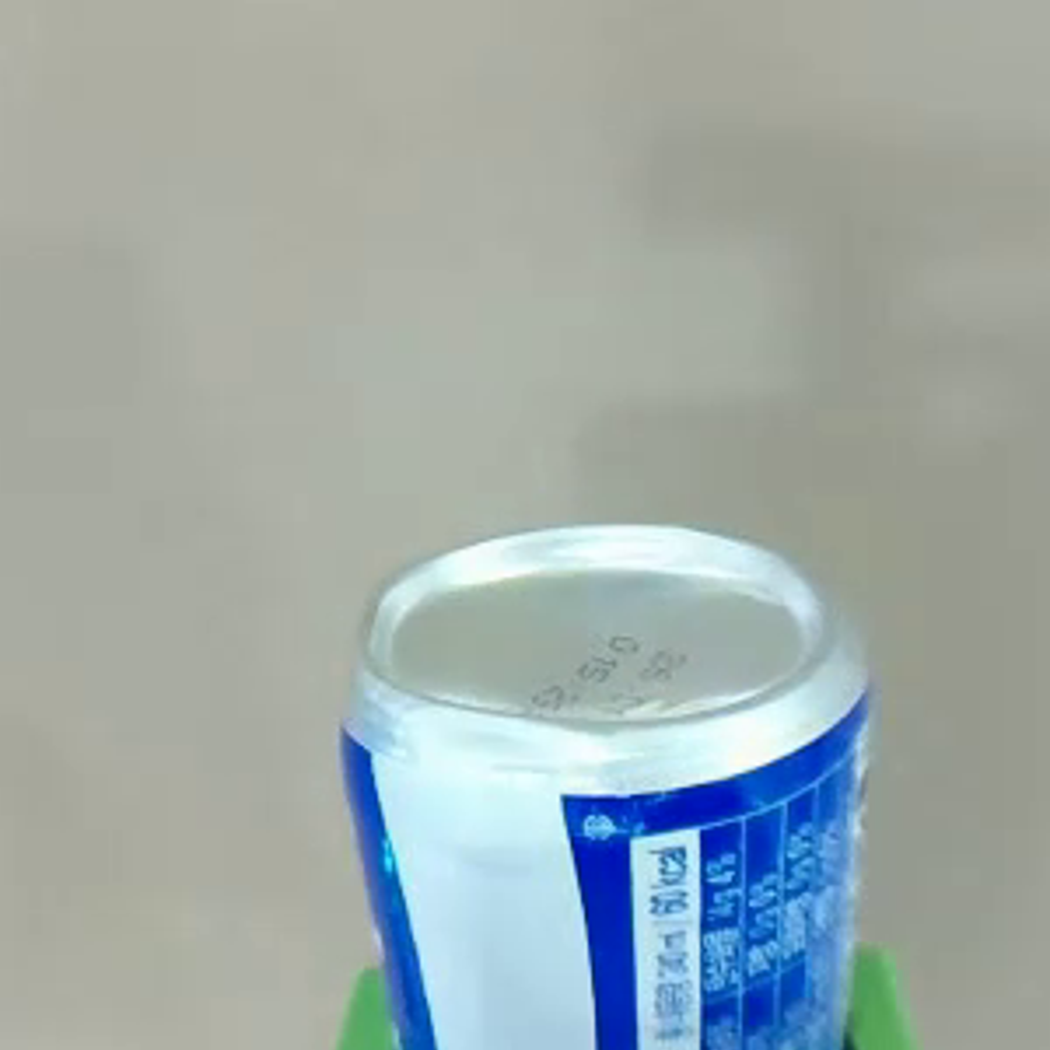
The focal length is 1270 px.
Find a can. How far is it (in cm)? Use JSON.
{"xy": [607, 726], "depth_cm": 9.3}
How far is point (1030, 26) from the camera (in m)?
0.195
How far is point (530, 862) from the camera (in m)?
0.095
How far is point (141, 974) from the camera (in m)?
0.275
